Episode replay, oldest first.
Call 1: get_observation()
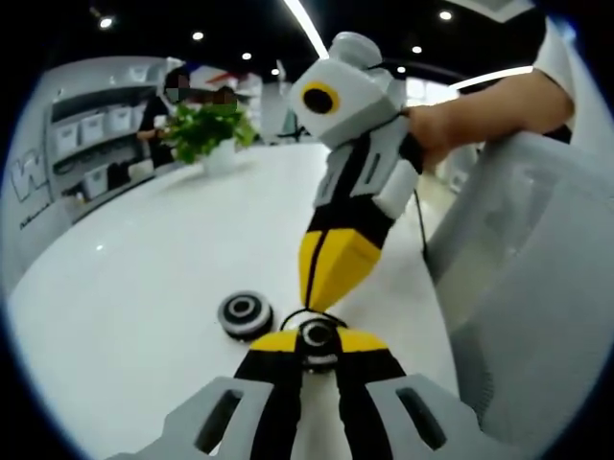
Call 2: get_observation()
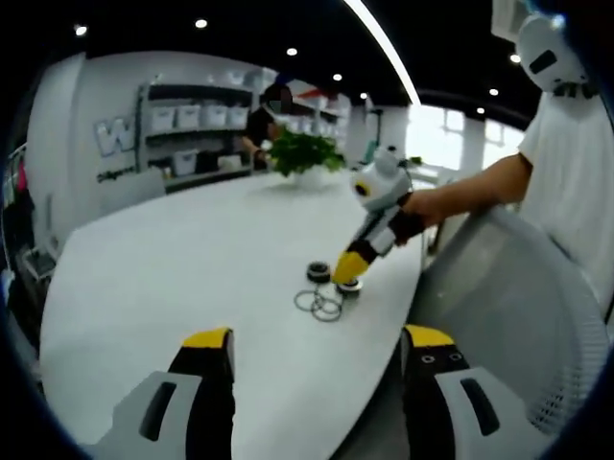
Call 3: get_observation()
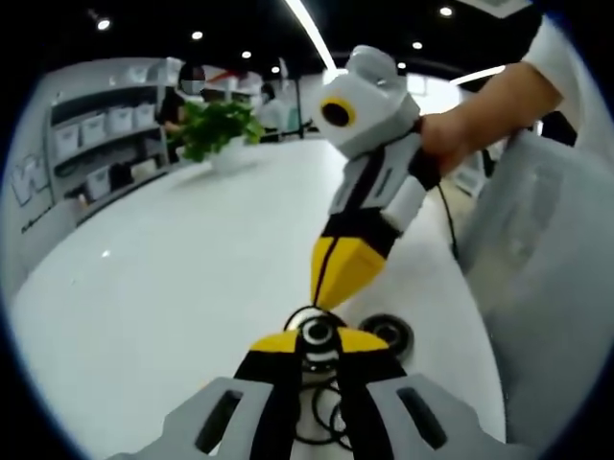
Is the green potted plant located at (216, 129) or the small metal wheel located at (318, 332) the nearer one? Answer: the small metal wheel
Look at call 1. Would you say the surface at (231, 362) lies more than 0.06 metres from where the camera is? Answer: yes
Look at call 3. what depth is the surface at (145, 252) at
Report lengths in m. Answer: 0.246 metres
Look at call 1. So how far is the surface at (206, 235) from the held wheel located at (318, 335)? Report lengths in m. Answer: 0.240 metres
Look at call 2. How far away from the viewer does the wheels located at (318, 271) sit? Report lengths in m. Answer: 0.340 metres
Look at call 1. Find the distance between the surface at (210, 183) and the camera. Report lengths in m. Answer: 0.578 metres
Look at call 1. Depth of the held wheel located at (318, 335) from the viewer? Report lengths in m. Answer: 0.124 metres
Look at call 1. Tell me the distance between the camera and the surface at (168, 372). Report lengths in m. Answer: 0.099 metres
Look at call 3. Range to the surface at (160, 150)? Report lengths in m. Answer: 2.079 metres
